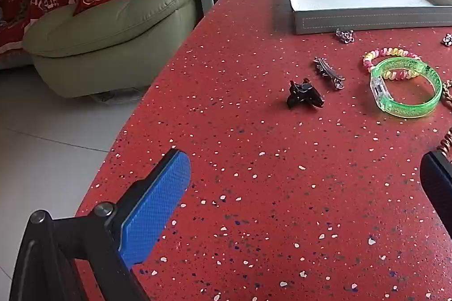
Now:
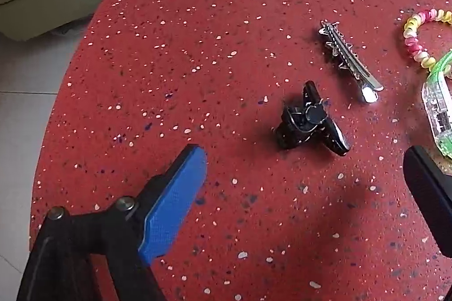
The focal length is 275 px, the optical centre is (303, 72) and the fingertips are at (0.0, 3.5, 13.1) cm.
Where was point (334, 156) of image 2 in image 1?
[316, 109]
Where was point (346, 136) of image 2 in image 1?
[325, 103]
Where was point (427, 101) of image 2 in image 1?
[372, 86]
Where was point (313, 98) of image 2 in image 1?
[306, 82]
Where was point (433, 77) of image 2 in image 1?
[374, 74]
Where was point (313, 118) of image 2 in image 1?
[305, 88]
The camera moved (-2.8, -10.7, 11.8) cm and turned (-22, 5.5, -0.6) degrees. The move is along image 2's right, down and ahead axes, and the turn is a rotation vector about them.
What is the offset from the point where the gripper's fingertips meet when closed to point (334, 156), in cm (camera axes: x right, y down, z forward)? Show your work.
Match in image 1: (316, 109)
Lens distortion: small
With the camera's turn undone = (316, 109) rotated by (22, -5.5, 0.6) degrees = (289, 2)
Parallax in y = 2 - 156 = -154 px
Pixels from centre = 2 - 72 = -70 px
Depth = (focal length × move down - pixels from centre × move ahead) / parallax = (275 × (-10.7) - (-70) × 11.8) / (-154) = (-2942.5 - (-826)) / (-154) = -2116.5 / (-154) = 13.7 cm
Right of the camera = (x - centre x) × depth / focal length = (334 - 303) × 13.7 / 275 = 1.5 cm
Down from the camera = (y - centre y) × depth / focal length = (156 - 72) × 13.7 / 275 = 4.2 cm
From the fingertips = (right, down, depth) - fingertips = (1.5, 4.2, 13.7) - (0.0, 3.5, 13.1) = (1.5, 0.7, 0.6) cm
Between the fingers? yes
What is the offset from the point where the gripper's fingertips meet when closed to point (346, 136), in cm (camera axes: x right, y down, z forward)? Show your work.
Match in image 1: (325, 103)
Lens distortion: small
With the camera's turn undone = (325, 103) rotated by (22, -5.5, 0.6) degrees = (299, -5)
Parallax in y = -5 - 136 = -141 px
Pixels from centre = -5 - 72 = -77 px
Depth = (focal length × move down - pixels from centre × move ahead) / parallax = (275 × (-10.7) - (-77) × 11.8) / (-141) = (-2942.5 - (-908.6)) / (-141) = -2033.9 / (-141) = 14.4 cm
Right of the camera = (x - centre x) × depth / focal length = (346 - 303) × 14.4 / 275 = 2.3 cm
Down from the camera = (y - centre y) × depth / focal length = (136 - 72) × 14.4 / 275 = 3.4 cm
From the fingertips = (right, down, depth) - fingertips = (2.3, 3.4, 14.4) - (0.0, 3.5, 13.1) = (2.3, -0.1, 1.3) cm
Between the fingers? maybe
